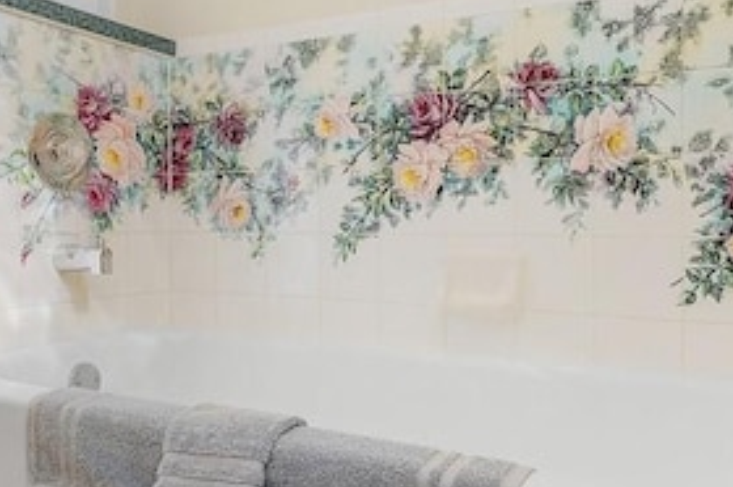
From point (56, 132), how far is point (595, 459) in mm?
1523

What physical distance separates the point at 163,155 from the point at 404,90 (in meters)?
0.80

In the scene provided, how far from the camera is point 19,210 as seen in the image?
70.1 inches

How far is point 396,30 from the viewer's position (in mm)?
1893

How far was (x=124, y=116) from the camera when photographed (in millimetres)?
2095

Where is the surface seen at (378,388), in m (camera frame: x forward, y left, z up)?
(1.85, -0.02, -0.36)

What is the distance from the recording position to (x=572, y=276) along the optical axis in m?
1.72

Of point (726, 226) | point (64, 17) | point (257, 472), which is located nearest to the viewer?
point (257, 472)

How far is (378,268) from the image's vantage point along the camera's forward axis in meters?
1.92

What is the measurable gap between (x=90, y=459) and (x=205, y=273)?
1027 mm

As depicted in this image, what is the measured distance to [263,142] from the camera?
208 cm

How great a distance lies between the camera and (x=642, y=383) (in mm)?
1606

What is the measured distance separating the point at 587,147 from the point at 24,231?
1.37 meters

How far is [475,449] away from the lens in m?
1.75

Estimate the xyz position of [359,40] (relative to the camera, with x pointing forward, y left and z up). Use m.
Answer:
(1.94, 0.02, 0.53)

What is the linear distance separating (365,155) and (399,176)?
0.37 feet

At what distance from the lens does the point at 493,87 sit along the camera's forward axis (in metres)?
1.78

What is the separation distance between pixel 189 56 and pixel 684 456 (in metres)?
1.69

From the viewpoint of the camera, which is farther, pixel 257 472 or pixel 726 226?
pixel 726 226

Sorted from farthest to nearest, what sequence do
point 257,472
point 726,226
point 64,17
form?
point 64,17, point 726,226, point 257,472

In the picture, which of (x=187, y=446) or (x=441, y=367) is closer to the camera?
(x=187, y=446)

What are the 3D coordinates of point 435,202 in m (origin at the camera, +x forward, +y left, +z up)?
(1.85, -0.17, 0.10)
